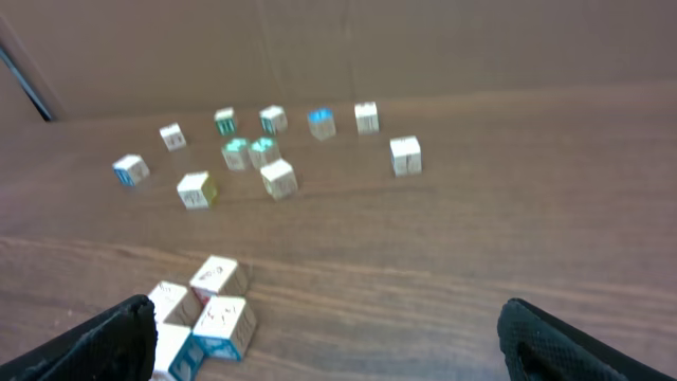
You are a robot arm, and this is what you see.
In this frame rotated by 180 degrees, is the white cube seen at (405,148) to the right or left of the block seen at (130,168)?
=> left
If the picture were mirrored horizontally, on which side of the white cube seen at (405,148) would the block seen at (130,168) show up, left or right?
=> right
